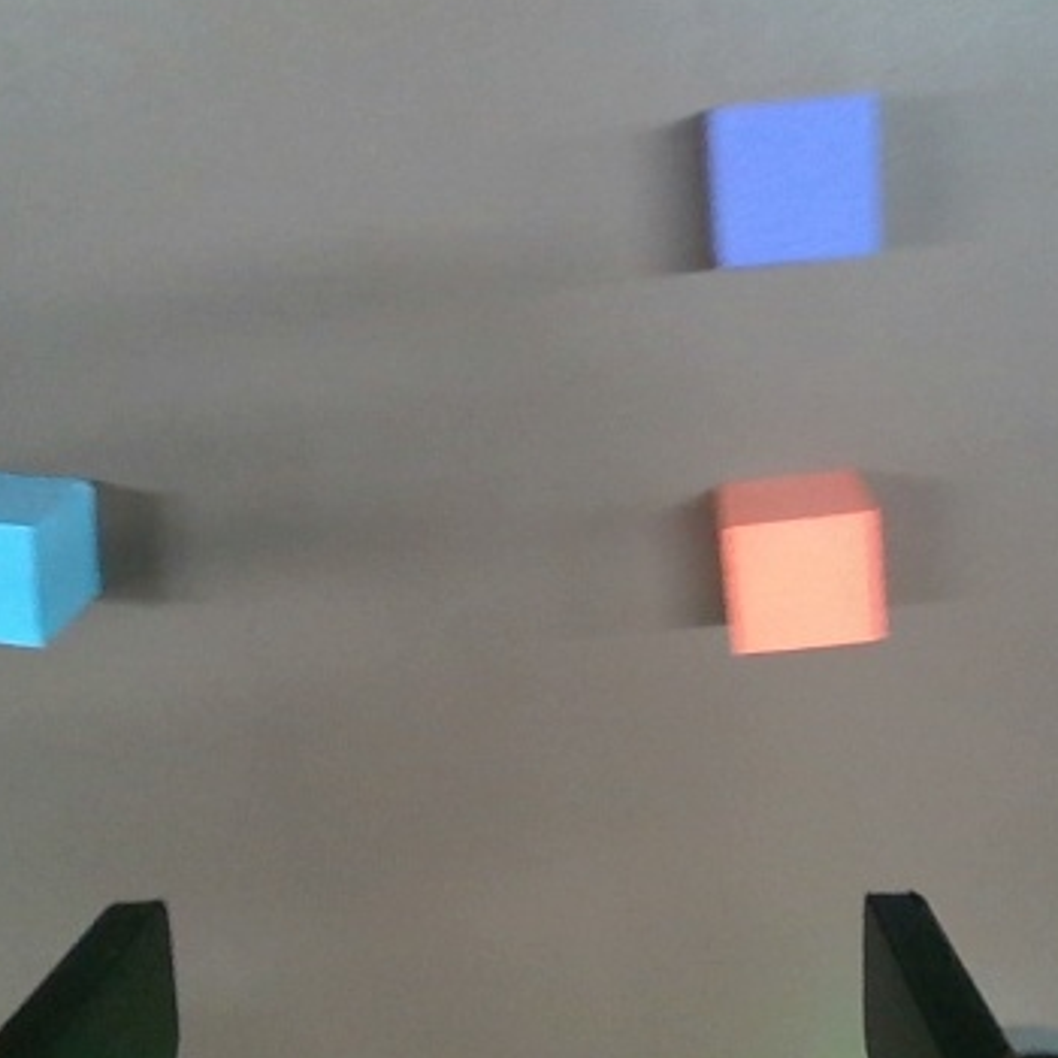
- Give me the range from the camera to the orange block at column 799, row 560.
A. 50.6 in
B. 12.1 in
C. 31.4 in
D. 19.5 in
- D
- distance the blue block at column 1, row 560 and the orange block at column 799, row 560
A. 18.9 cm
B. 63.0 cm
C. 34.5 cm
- C
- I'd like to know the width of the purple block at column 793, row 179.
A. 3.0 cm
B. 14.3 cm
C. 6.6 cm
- C
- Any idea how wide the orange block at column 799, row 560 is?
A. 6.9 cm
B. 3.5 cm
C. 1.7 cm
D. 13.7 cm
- A
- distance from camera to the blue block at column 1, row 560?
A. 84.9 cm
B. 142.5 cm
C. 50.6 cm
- C
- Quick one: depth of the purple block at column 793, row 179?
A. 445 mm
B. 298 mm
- A
